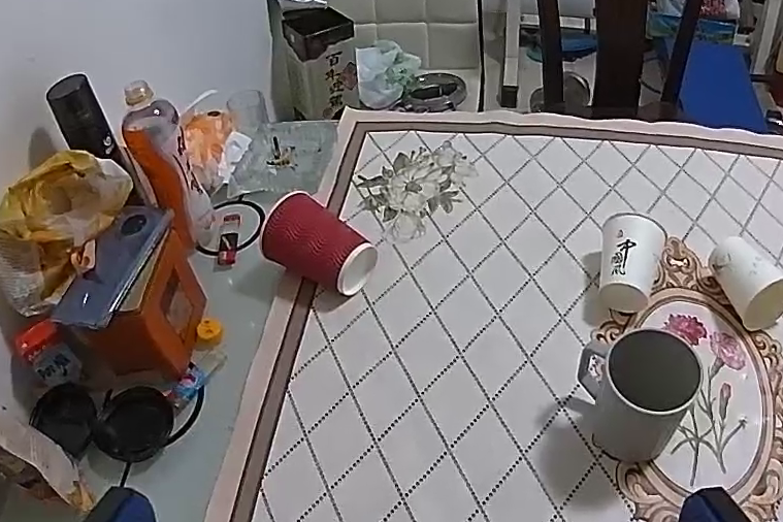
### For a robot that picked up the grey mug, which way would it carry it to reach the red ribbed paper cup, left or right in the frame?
Left

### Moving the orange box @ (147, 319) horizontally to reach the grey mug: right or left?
Right

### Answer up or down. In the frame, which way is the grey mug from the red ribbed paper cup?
Down

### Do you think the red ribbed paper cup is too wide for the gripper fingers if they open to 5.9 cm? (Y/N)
Y

